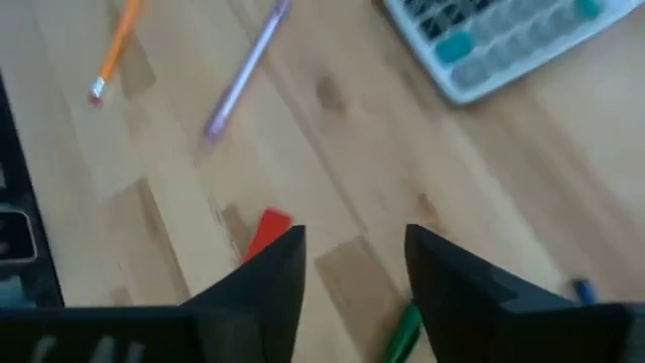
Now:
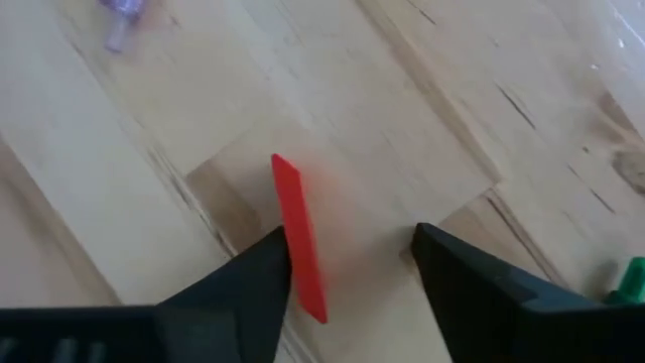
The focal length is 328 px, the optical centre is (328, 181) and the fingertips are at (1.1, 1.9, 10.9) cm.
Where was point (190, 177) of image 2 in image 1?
[224, 212]
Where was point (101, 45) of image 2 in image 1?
[199, 148]
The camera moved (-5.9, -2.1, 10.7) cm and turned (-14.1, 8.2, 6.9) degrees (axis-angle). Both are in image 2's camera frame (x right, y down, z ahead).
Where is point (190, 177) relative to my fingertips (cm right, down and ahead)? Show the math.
Match in image 1: (224, 212)
Lens distortion: small
Without the rotation = (224, 212) rotated by (14.1, -8.2, -6.9) degrees = (169, 146)
Disparity in y = 146 - 177 = -31 px
Pixels from centre = 146 - 181 = -35 px
Depth = (focal length * move down - pixels from centre * move ahead) / disparity = (328 * (-2.1) - (-35) * 10.7) / (-31) = (-688.8 - (-374.5)) / (-31) = -314.3 / (-31) = 10.1 cm
Right of the camera = (x - centre x) * depth / focal length = (190 - 328) * 10.1 / 328 = -4.2 cm
Down from the camera = (y - centre y) * depth / focal length = (177 - 181) * 10.1 / 328 = -0.1 cm
Offset = (right, down, depth) - fingertips = (-4.2, -0.1, 10.1) - (1.1, 1.9, 10.9) = (-5.3, -2.0, -0.8) cm
Would the fingertips close on that exact spot? no
